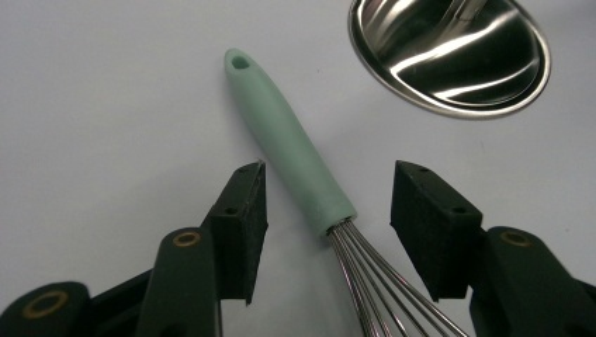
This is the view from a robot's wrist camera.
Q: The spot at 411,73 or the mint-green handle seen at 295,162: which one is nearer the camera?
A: The nearer one is the mint-green handle seen at 295,162.
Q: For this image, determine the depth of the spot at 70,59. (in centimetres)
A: The camera is 19.2 cm from the spot at 70,59.
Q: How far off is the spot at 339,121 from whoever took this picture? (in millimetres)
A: 186 mm, roughly.
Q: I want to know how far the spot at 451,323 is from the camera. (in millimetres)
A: I'd estimate 121 mm.
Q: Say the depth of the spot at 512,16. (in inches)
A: The spot at 512,16 sits about 8.8 in away.
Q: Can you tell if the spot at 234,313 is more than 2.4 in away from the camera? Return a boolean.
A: True
